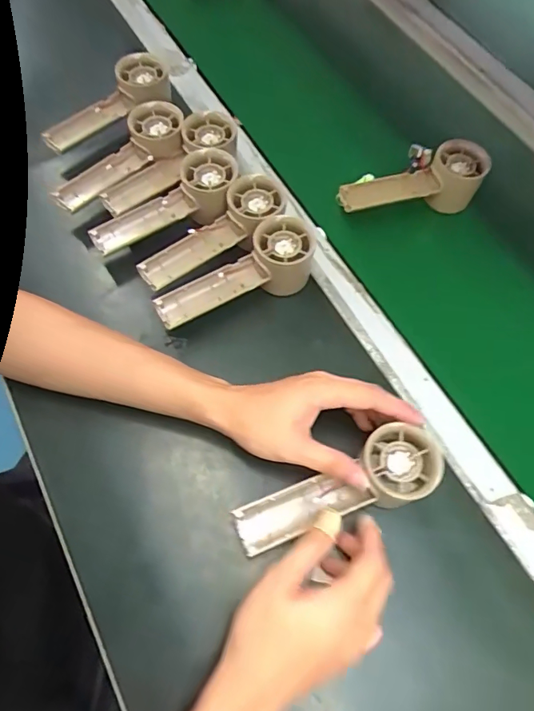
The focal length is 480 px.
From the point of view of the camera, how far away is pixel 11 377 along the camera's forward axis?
15.83 inches

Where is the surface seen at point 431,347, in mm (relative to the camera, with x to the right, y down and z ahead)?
(209, -10, 606)

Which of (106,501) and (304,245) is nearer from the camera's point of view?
(106,501)

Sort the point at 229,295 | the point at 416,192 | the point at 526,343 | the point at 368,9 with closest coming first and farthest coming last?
the point at 229,295 → the point at 416,192 → the point at 526,343 → the point at 368,9

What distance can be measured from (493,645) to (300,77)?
0.76 meters

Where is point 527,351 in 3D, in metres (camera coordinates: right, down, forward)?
(0.308, -0.004, 0.565)

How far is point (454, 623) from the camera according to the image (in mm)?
374

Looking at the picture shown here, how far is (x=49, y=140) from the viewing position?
0.52m

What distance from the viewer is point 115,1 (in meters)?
0.69

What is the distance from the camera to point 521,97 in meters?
0.61

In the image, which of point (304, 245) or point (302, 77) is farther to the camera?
point (302, 77)

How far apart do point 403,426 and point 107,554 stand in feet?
0.81

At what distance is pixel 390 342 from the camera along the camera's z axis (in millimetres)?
463

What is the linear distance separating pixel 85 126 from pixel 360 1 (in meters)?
0.47

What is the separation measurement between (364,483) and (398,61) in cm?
69.3

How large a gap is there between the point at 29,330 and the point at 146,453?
0.14 meters

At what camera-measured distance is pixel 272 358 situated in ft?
1.53

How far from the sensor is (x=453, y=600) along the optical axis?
379 mm

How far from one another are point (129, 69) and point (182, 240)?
0.792 ft

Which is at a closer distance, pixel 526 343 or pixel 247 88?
pixel 526 343

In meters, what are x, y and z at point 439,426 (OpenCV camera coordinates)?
(0.154, 0.063, 0.427)

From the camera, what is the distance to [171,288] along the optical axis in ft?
1.45

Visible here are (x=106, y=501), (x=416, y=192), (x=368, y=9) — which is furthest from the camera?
(x=368, y=9)
